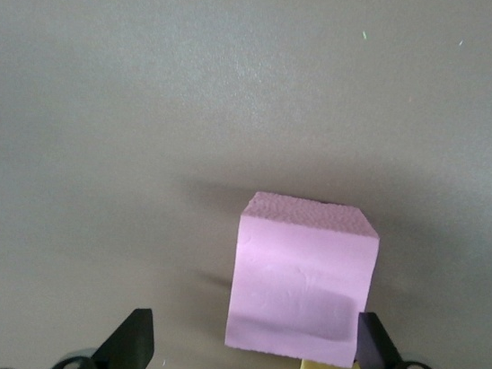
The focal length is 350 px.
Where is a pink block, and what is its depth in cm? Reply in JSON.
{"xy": [305, 259], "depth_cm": 15.2}
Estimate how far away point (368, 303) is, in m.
0.214
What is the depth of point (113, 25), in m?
0.194
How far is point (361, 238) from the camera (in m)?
0.149
